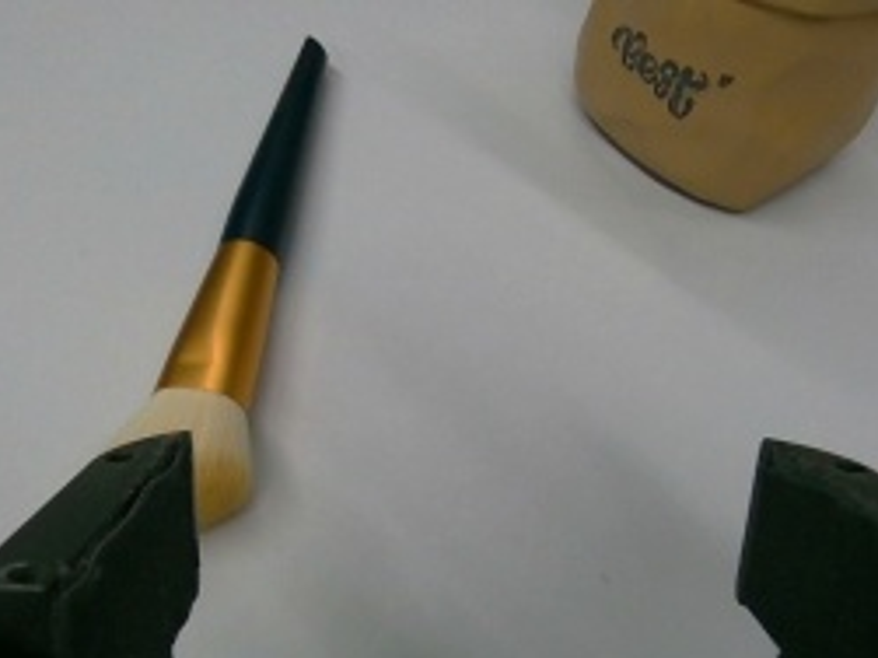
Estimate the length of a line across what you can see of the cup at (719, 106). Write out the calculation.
Real span ~ 7.5 cm
Opposite edges: (582, 106), (872, 106)
Span in pixels = 872 - 582 = 290 px
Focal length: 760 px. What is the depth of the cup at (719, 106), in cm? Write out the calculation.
Depth = focal length * real span / span in pixels = 760 * 7.5 / 290 = 19.7 cm
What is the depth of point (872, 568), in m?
0.07
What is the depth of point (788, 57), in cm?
17.6
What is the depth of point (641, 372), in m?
0.19
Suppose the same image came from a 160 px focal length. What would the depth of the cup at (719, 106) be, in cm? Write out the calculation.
Depth = focal length * real span / span in pixels = 160 * 7.5 / 290 = 4.1 cm
